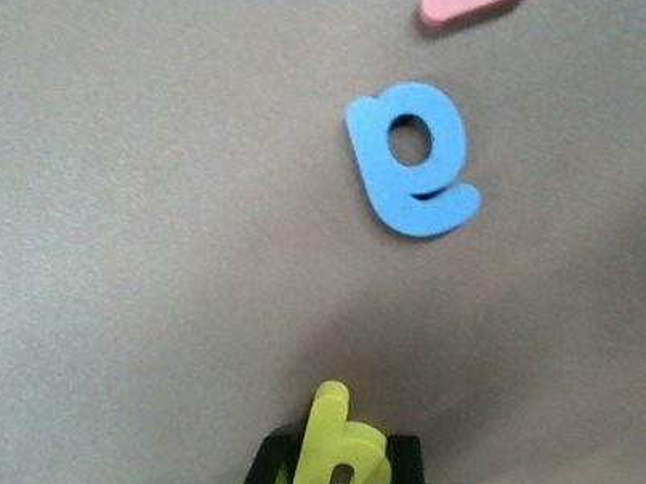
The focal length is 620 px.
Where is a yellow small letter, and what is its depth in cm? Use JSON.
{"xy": [337, 455], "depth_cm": 14.6}
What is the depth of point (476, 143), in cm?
14.0
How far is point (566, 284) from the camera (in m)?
0.146
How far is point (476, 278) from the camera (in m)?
0.146
